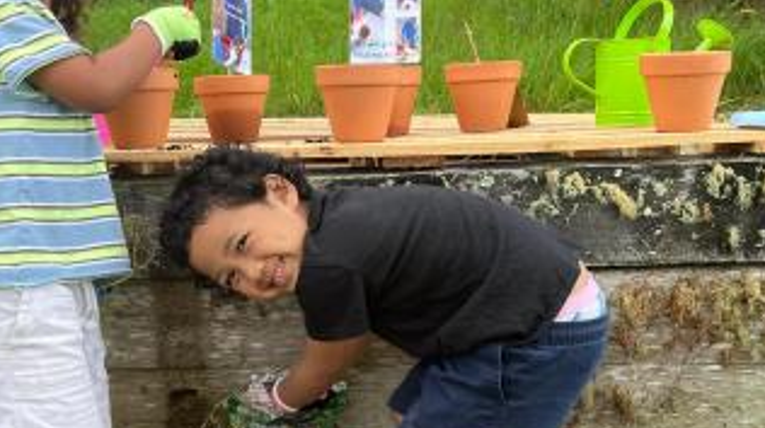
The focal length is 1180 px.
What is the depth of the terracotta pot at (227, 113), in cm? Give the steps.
Opposite edges: (194, 87), (269, 87)
Physical size ≈ 15.0 cm
Apparent size = 269 - 194 = 75 px
Distance = focal length × physical size / apparent size = 1180 × 15.0 / 75 = 236.0 cm
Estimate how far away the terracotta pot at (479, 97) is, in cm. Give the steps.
Opposite edges: (444, 74), (522, 74)
Physical size ≈ 16.2 cm
Apparent size = 522 - 444 = 78 px
Distance = focal length × physical size / apparent size = 1180 × 16.2 / 78 = 245.1 cm
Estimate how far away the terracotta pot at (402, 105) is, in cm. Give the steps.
Opposite edges: (412, 64), (399, 137)
Physical size ≈ 15.4 cm
Apparent size = √((412 - 399)² + (137 - 64)²) = 74 px
Distance = focal length × physical size / apparent size = 1180 × 15.4 / 74 = 245.6 cm
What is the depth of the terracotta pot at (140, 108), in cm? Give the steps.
Opposite edges: (110, 142), (178, 75)
Physical size ≈ 18.7 cm
Apparent size = √((178 - 110)² + (142 - 75)²) = 95 px
Distance = focal length × physical size / apparent size = 1180 × 18.7 / 95 = 232.3 cm
